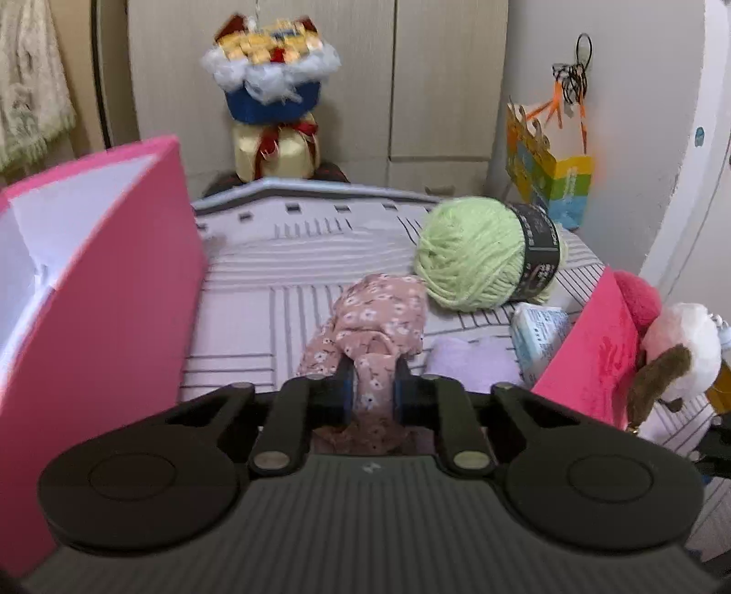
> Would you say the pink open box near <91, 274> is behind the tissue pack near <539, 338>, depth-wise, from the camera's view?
no
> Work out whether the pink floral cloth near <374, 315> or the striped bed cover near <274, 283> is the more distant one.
the striped bed cover
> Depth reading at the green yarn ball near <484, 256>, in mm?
about 194 mm
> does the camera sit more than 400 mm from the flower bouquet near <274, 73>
yes
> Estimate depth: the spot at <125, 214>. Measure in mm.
about 126 mm
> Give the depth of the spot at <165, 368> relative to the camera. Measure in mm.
about 157 mm
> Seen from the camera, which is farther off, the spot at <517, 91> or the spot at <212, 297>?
the spot at <517, 91>
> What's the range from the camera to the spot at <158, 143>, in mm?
about 193 mm
